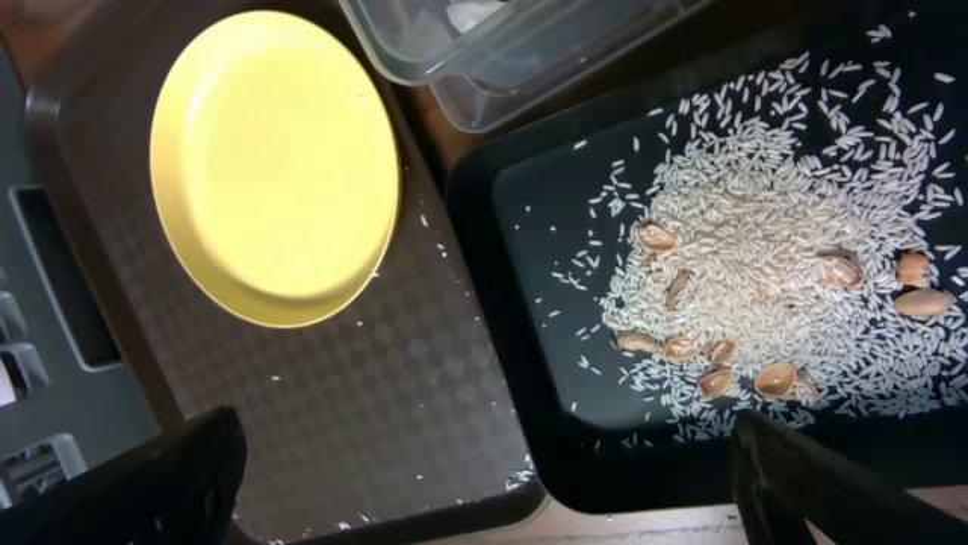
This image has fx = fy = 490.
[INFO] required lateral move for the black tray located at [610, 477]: right
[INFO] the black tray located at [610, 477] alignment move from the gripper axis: 0.069 m to the right, 0.138 m down
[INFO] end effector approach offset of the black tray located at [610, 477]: 0.120 m
